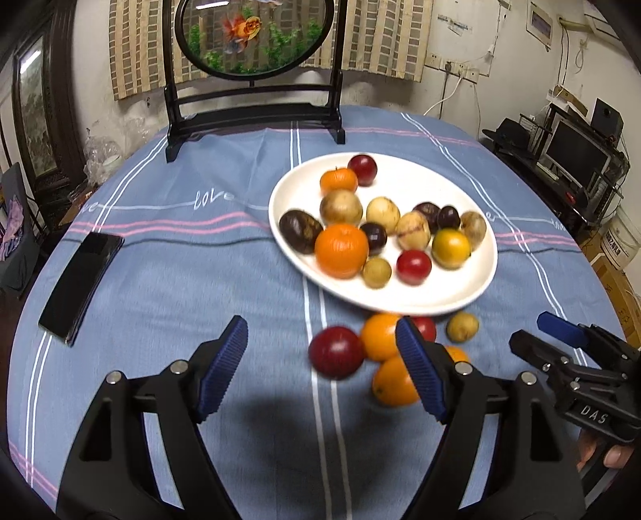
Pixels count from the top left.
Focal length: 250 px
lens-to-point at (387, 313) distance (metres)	0.168
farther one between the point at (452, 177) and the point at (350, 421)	point at (452, 177)
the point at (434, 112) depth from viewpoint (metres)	1.012
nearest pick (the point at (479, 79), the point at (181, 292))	point at (181, 292)
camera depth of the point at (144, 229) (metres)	0.251
